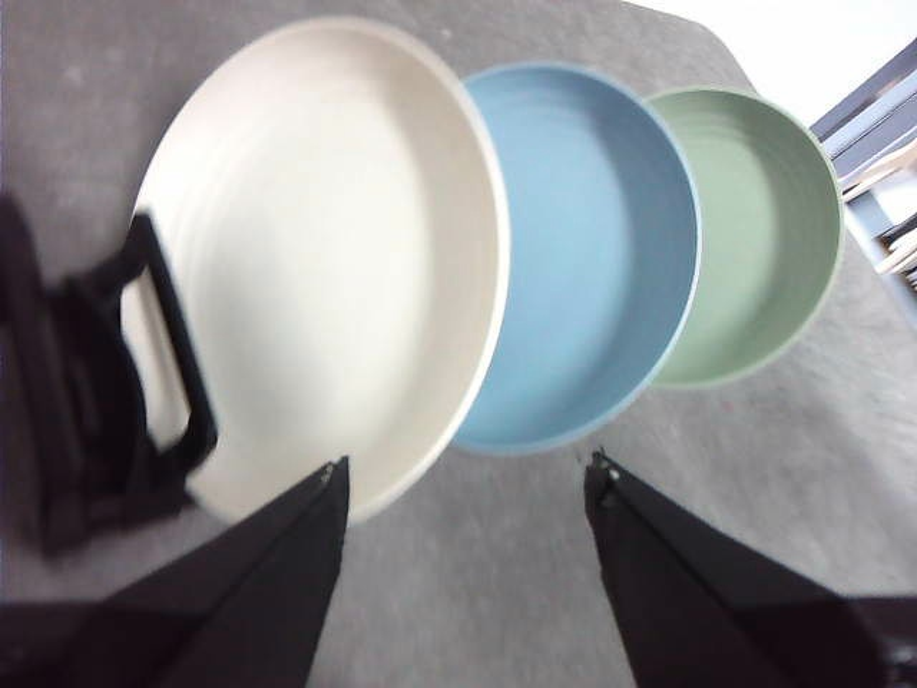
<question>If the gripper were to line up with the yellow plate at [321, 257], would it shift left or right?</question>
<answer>left</answer>
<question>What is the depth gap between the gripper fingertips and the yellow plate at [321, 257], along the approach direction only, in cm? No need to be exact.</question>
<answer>19</answer>
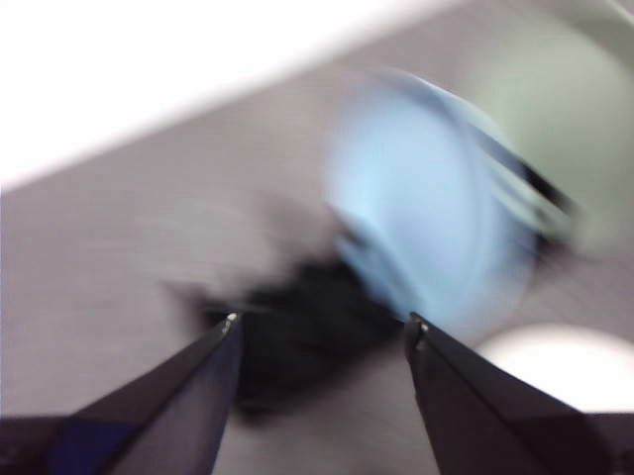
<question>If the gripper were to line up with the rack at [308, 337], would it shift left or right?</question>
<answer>left</answer>
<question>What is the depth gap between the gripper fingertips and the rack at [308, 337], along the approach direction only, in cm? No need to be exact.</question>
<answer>27</answer>
